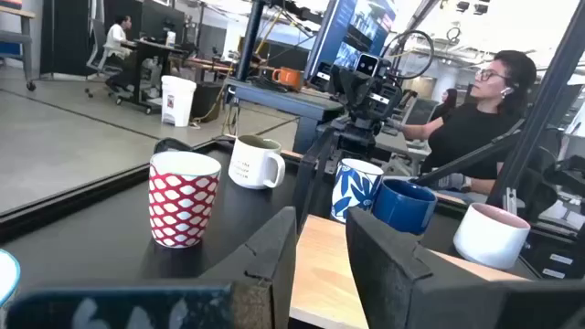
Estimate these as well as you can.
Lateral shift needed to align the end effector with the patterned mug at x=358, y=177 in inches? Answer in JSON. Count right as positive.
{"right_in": 4.0}
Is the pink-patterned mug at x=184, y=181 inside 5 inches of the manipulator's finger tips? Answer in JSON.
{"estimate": false}
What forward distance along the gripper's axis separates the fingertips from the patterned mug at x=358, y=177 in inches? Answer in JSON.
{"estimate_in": 15.4}
